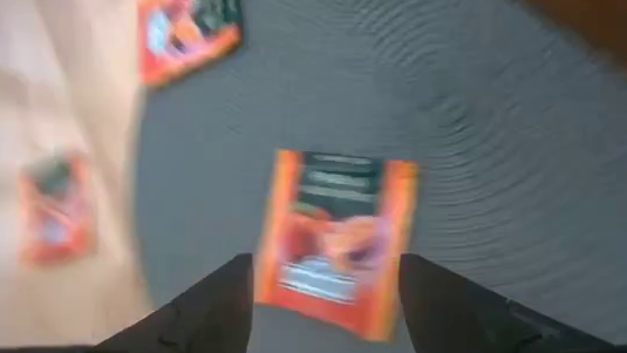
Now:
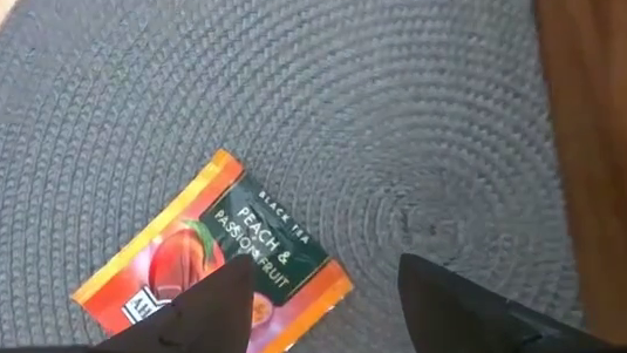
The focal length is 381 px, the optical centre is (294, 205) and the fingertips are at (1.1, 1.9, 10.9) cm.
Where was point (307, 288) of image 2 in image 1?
[388, 189]
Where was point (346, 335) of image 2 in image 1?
[438, 196]
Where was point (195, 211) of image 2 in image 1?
[289, 198]
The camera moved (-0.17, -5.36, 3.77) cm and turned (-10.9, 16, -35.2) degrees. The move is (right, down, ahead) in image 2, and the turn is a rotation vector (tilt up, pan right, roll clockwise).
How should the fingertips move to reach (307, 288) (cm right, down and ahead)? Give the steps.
In image 1: (388, 189)
Lens distortion: small
Without the rotation = (388, 189) rotated by (10.9, -16, 35.2) degrees = (300, 146)
Parallax in y = 146 - 288 = -142 px
Pixels from centre = 146 - 205 = -59 px
Depth = (focal length * move down - pixels from centre * move ahead) / parallax = (381 * (-5.36) - (-59) * 3.77) / (-142) = (-2042.16 - (-222.43)) / (-142) = -1819.73 / (-142) = 12.8 cm
Right of the camera = (x - centre x) * depth / focal length = (307 - 294) * 12.8 / 381 = 0.4 cm
Down from the camera = (y - centre y) * depth / focal length = (288 - 205) * 12.8 / 381 = 2.8 cm
Offset = (right, down, depth) - fingertips = (0.4, 2.8, 12.8) - (1.1, 1.9, 10.9) = (-0.7, 0.9, 1.9) cm
Between the fingers? maybe
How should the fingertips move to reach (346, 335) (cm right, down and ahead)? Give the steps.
In image 1: (438, 196)
Lens distortion: small
Without the rotation = (438, 196) rotated by (10.9, -16, 35.2) degrees = (333, 179)
Parallax in y = 179 - 335 = -156 px
Pixels from centre = 179 - 205 = -26 px
Depth = (focal length * move down - pixels from centre * move ahead) / parallax = (381 * (-5.36) - (-26) * 3.77) / (-156) = (-2042.16 - (-98.02)) / (-156) = -1944.14 / (-156) = 12.5 cm
Right of the camera = (x - centre x) * depth / focal length = (346 - 294) * 12.5 / 381 = 1.7 cm
Down from the camera = (y - centre y) * depth / focal length = (335 - 205) * 12.5 / 381 = 4.3 cm
Offset = (right, down, depth) - fingertips = (1.7, 4.3, 12.5) - (1.1, 1.9, 10.9) = (0.6, 2.4, 1.6) cm
Between the fingers? no
